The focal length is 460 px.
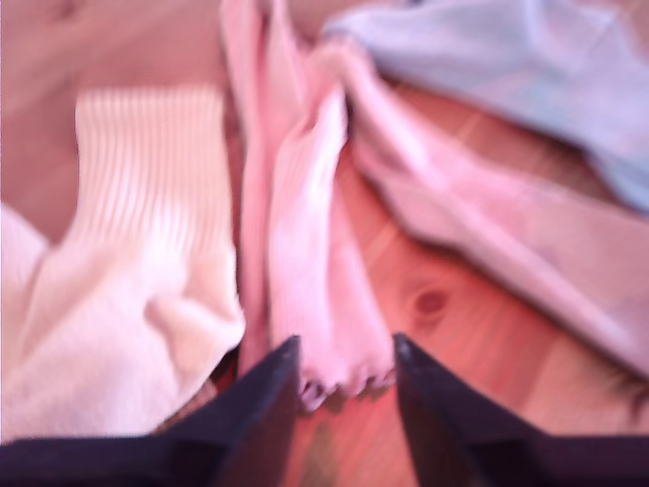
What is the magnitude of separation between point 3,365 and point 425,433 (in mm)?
140

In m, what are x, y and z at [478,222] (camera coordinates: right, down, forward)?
(0.070, -0.013, 0.219)

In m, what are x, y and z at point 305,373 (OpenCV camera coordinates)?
(-0.009, 0.045, 0.165)

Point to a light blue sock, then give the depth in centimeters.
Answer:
(527,71), 26.1 centimeters

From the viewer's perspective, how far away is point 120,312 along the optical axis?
15.8 cm

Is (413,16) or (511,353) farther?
(413,16)

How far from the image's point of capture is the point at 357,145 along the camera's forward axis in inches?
9.77

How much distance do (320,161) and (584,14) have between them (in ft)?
0.582

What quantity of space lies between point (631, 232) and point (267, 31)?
8.59 inches

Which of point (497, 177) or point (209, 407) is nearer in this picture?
point (209, 407)

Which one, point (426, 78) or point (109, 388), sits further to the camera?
point (426, 78)

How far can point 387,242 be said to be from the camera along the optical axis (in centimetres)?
22.3

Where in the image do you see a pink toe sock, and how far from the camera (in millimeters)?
[305,255], 194 millimeters

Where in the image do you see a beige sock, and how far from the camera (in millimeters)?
(133,305), 161 millimeters

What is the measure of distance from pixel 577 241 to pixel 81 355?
0.709ft

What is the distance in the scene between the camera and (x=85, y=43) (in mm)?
259

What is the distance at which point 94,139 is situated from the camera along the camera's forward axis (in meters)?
0.215

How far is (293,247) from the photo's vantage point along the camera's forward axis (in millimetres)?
193

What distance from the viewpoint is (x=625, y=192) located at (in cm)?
25.2

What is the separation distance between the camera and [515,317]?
0.213 metres
